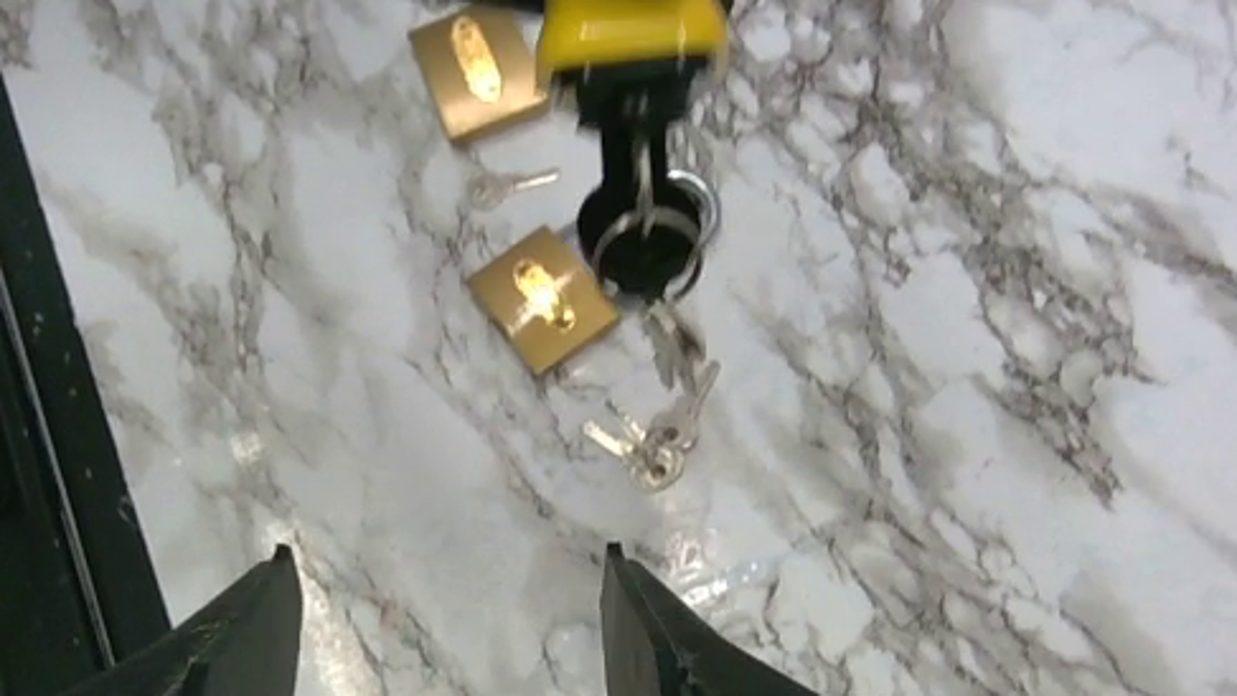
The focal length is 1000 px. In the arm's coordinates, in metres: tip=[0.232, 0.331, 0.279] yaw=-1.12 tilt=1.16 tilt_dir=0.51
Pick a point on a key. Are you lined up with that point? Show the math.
Key: at (491, 186)
Spot straight below the gripper: (572, 688)
Error right in the picture ~ -0.031 m
Error up in the picture ~ 0.230 m
Picture right, in the arm's axes = (cos(yaw), sin(yaw)) = (cos(-1.12), sin(-1.12)) = (0.436, -0.900)
Picture up, in the arm's axes = (-sin(yaw), cos(yaw)) = (0.900, 0.436)
Move = error right * picture right + error up * picture up = -0.031 * (0.436, -0.900) + 0.230 * (0.900, 0.436) = (0.193, 0.128) m
Goal = tip + move = (0.232, 0.331) + (0.193, 0.128) = (0.425, 0.459) m
Distance to move = sqrt(0.193**2 + 0.128**2) = 0.232 m
Lined up (within 0.02 m)? 0.232 >= 0.02, so no
